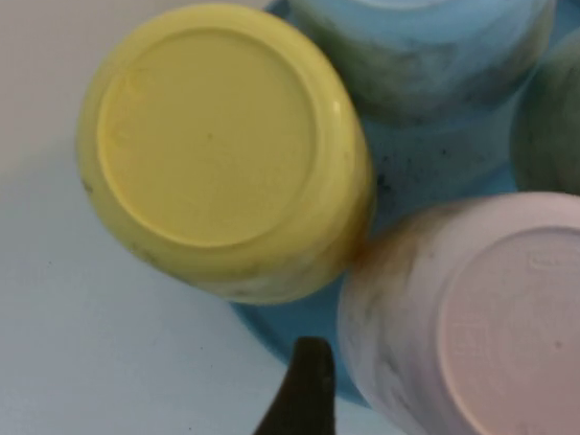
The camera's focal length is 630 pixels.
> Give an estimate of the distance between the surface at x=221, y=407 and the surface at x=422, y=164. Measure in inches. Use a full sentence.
The surface at x=221, y=407 and the surface at x=422, y=164 are 5.5 in apart.
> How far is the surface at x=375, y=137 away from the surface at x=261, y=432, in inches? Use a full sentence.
In the real scene, the surface at x=375, y=137 and the surface at x=261, y=432 are separated by 7.9 in, point to point.
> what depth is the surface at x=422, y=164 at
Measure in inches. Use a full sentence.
The camera sees the surface at x=422, y=164 at a depth of 10.5 in.
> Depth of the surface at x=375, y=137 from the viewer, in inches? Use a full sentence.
The range from the camera to the surface at x=375, y=137 is 10.5 in.
